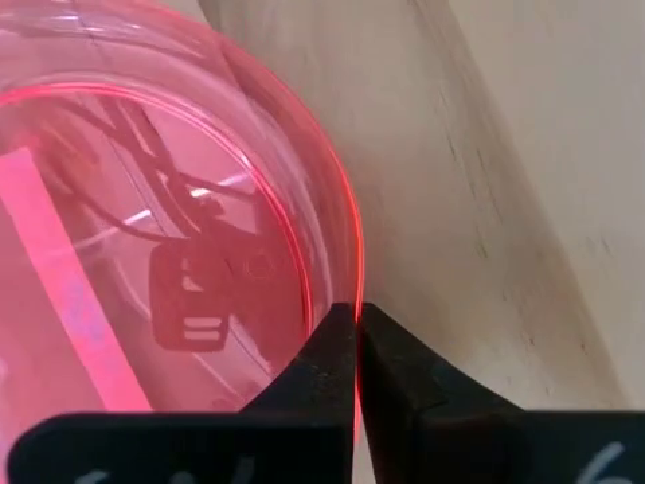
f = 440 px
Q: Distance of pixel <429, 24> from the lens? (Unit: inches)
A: 3.8 inches or so.
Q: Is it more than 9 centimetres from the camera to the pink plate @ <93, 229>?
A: yes
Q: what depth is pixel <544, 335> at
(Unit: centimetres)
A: That's 10.4 centimetres.
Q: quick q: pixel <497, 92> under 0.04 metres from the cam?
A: no
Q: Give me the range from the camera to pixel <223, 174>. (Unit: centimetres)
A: Pixel <223, 174> sits about 10.9 centimetres away.
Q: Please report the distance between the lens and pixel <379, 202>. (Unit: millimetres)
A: It's about 104 millimetres away.
